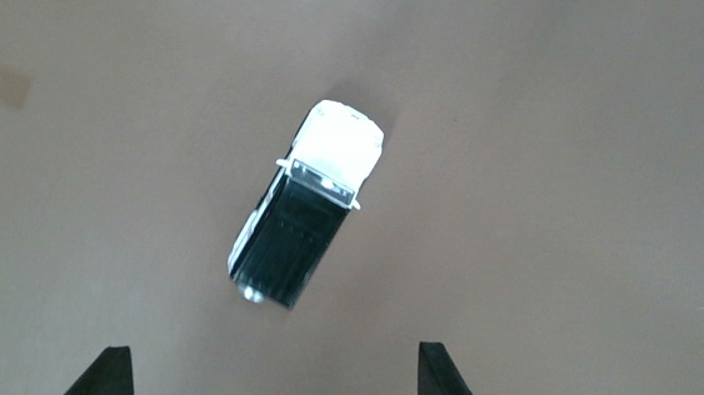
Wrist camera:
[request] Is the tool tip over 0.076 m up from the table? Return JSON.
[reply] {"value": true}
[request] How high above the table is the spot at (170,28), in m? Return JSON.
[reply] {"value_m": 0.000}
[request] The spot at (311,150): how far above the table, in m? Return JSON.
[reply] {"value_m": 0.029}
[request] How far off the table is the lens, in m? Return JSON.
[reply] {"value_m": 0.320}
